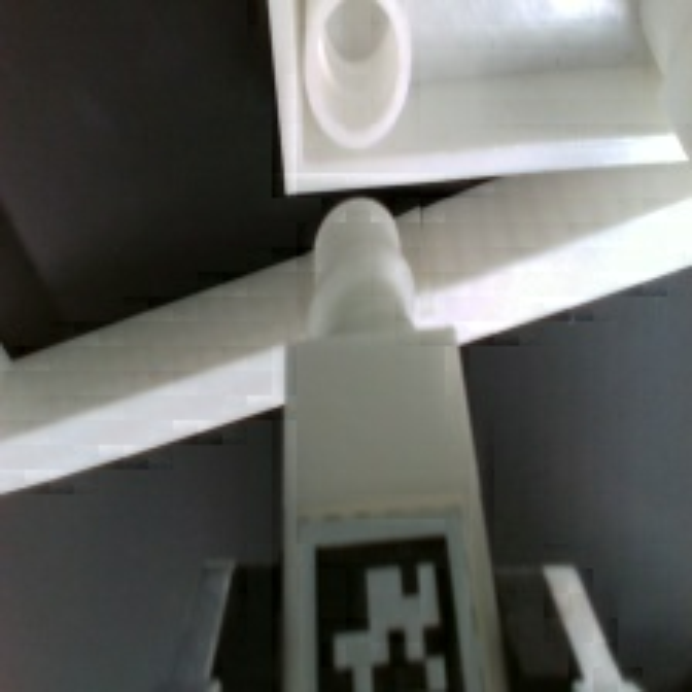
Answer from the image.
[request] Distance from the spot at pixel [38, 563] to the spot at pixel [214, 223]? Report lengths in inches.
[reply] Around 8.3 in.
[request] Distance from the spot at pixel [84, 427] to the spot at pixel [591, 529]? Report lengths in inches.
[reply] Around 11.9 in.
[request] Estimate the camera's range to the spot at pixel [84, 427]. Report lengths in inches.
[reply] Around 8.5 in.
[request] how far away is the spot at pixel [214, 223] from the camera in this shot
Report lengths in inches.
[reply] Around 8.3 in.
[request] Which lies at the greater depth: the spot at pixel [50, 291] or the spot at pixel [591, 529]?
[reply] The spot at pixel [591, 529].
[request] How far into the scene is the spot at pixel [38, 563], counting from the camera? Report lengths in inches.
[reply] Around 12.5 in.
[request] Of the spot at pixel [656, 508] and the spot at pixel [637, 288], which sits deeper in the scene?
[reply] The spot at pixel [656, 508].
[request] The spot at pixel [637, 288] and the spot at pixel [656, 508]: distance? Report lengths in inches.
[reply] Around 4.9 in.
